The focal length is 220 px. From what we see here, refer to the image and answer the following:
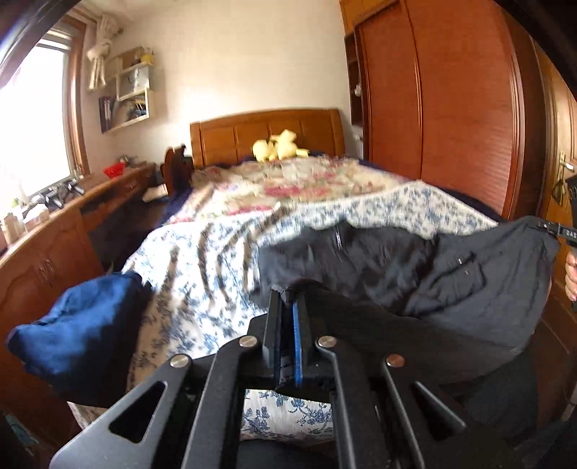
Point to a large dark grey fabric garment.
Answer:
[414, 267]

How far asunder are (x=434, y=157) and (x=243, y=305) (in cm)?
127.5

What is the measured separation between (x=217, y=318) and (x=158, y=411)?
1.386 feet

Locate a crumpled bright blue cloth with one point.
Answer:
(75, 324)

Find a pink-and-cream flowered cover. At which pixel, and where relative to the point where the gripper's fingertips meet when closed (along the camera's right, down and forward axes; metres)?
[288, 180], offset (0.016, -0.437, 1.316)

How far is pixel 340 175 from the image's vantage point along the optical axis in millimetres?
1387

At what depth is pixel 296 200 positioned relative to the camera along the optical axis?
1049mm

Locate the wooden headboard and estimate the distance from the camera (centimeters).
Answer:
[267,130], 183.9 centimeters

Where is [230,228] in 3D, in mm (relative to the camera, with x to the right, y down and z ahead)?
(-205, -44, 806)

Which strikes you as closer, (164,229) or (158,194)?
(164,229)

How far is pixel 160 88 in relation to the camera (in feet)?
4.860

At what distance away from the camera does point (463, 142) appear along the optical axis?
2.528ft

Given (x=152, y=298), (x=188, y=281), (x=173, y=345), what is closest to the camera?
(x=173, y=345)

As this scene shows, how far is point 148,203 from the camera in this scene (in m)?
1.456

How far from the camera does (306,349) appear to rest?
7.3 centimetres

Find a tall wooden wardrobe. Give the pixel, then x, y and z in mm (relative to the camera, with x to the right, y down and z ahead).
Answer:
(450, 108), at (869, -700, 769)

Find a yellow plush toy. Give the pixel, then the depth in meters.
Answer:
(277, 145), 1.773 meters

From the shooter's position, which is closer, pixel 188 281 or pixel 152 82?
pixel 188 281

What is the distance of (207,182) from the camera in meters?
1.488

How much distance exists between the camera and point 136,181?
1458 mm

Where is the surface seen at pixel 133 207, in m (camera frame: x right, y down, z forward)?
(-1.167, -0.250, 1.390)

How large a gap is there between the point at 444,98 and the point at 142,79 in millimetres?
2276

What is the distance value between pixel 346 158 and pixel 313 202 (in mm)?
1073
